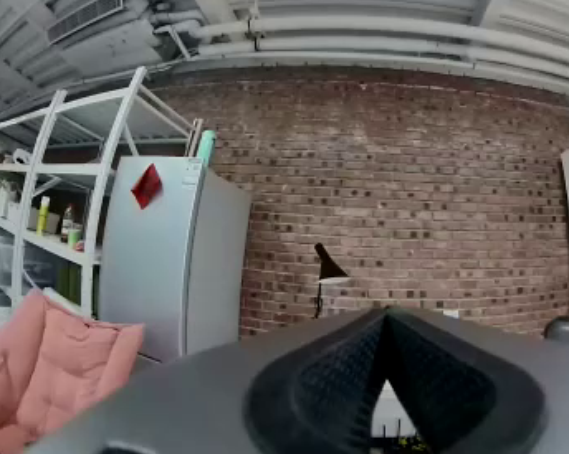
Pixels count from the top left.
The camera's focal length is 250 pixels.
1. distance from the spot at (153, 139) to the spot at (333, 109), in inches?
51.8
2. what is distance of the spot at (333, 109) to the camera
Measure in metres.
1.514
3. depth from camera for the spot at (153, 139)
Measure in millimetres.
1813
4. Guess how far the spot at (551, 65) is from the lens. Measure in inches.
31.4
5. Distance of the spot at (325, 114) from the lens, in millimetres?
1528
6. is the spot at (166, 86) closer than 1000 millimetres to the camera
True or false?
False.
